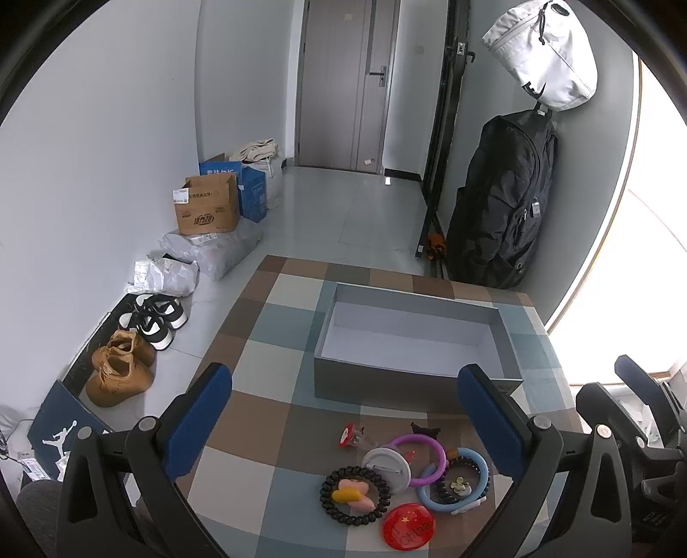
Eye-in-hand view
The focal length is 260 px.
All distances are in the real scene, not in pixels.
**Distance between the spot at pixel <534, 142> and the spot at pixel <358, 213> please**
127.5 cm

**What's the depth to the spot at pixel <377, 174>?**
233.7 cm

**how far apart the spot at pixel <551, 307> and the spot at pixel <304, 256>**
97.4 cm

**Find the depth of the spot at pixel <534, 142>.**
34.7 cm

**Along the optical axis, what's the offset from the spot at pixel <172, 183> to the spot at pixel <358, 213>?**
66.3 cm

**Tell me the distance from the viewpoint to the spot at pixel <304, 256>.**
116.4 cm

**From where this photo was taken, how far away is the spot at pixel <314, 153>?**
227.4 cm

